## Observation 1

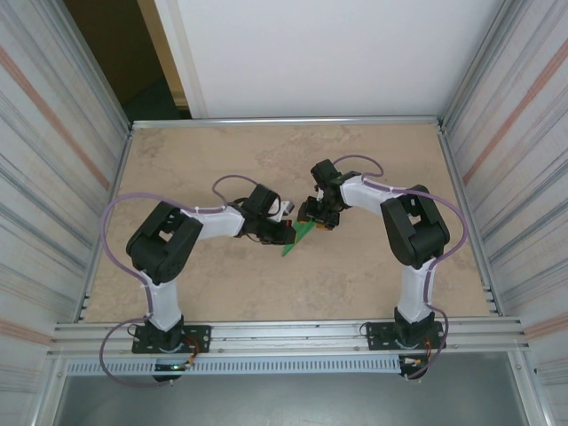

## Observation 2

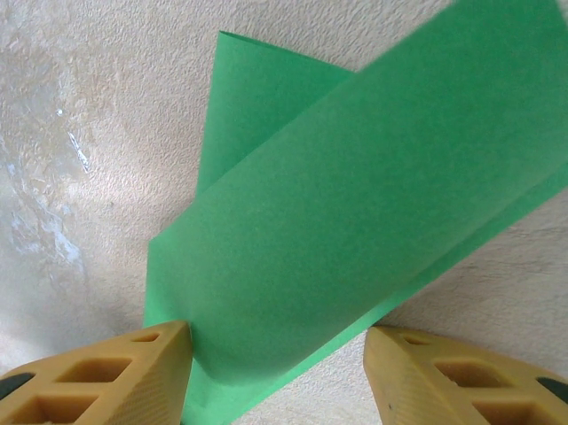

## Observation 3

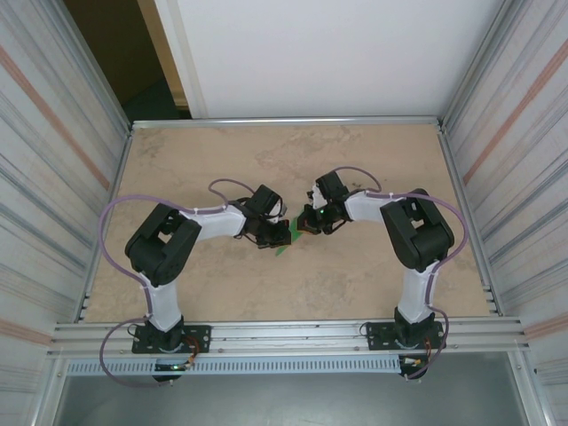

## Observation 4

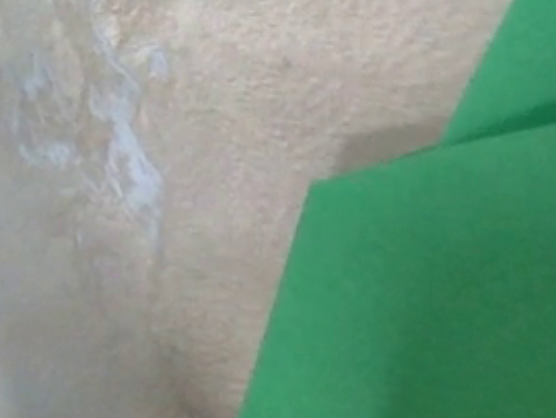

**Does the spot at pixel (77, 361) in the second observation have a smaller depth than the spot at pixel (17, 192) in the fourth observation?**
Yes.

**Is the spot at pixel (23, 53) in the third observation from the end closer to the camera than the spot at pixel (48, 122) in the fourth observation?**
Yes.

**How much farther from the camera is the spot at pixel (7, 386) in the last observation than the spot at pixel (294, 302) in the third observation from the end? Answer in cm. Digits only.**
10

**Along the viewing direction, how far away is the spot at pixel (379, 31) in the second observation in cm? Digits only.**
6

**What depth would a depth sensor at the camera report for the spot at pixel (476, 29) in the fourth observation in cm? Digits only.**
7

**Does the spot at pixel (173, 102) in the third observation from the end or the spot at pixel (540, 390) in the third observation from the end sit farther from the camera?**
spot at pixel (173, 102) in the third observation from the end

